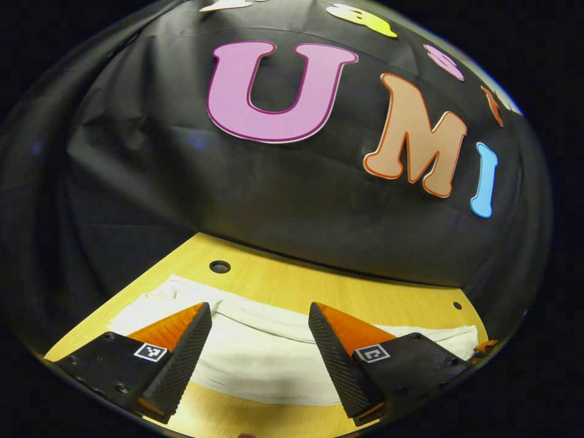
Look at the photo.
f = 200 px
Seen from the camera, the yellow table seen at (300, 285) lies at a depth of thirty-nine centimetres.
The white trousers seen at (257, 359) lies at roughly twenty-one centimetres from the camera.
The range from the camera to the spot at (152, 283) is twenty-eight centimetres.
In camera coordinates, the spot at (283, 352) has a depth of twenty-three centimetres.
The direct distance between the white trousers seen at (257, 359) and the yellow table seen at (300, 285) works out to twenty-one centimetres.
Straight-line distance, the spot at (283, 352) to the spot at (152, 283): twenty-seven centimetres.
Between the spot at (368, 192) and the spot at (334, 108), the one that lies farther from the camera is the spot at (368, 192).
The spot at (303, 253) appears at a camera distance of forty-five centimetres.
